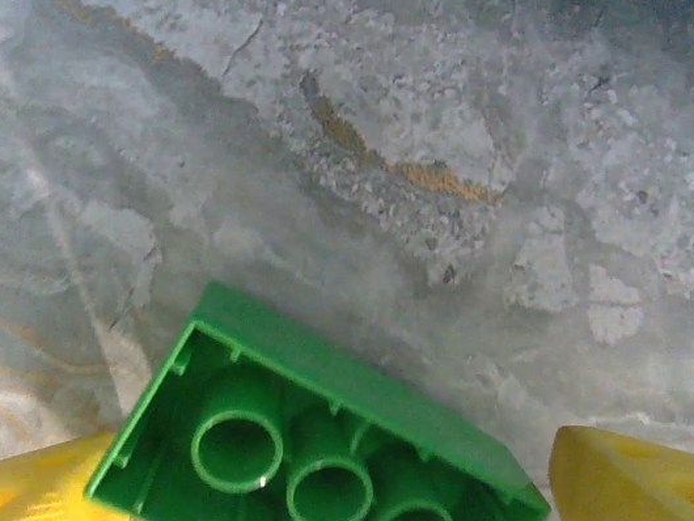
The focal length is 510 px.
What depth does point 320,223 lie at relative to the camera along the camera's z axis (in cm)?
8.9

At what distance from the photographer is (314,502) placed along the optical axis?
80 millimetres

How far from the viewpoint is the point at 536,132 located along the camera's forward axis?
0.295 feet

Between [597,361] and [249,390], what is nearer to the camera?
[249,390]

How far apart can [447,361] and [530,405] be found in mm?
21

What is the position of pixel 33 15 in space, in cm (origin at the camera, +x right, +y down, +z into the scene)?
(-4.8, -3.7, 7.6)

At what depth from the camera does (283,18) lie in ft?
0.265

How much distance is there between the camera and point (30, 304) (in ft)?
0.281

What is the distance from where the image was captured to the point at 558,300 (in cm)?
9.8

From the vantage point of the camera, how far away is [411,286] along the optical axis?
9.3 centimetres

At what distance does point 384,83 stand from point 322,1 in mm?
16

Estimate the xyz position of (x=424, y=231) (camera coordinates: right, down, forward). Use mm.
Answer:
(14, -5, 91)

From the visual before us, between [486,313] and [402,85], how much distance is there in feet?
0.144

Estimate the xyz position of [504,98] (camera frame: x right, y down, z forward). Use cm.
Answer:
(2.7, -2.8, 8.8)

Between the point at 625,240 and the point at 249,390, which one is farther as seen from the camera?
the point at 625,240

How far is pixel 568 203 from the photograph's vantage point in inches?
3.69

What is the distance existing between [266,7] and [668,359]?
101 mm

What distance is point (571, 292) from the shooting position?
98mm

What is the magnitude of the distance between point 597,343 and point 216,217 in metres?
0.077
